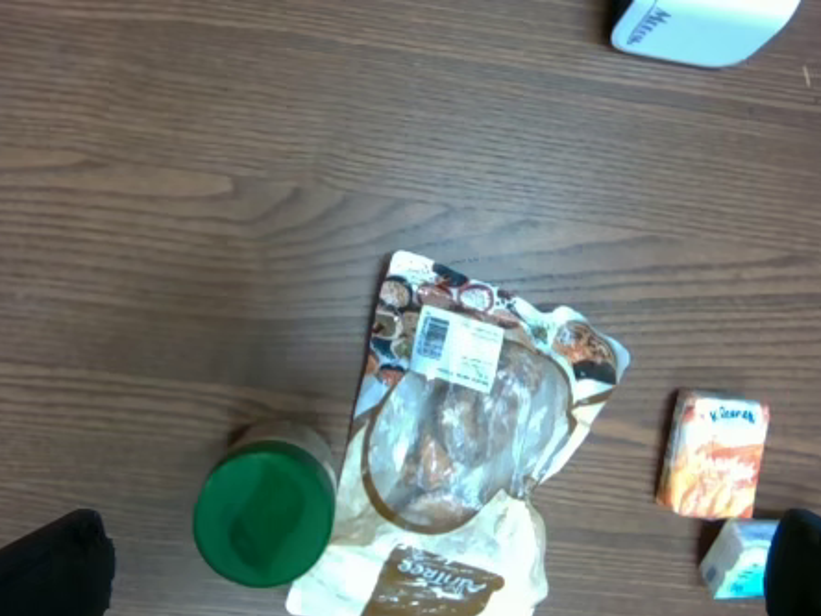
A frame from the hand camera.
The width across the barcode label at (461,341) works out to 1.8 inches.
The estimated depth of the barcode label at (461,341) from the camera is 13.4 inches.
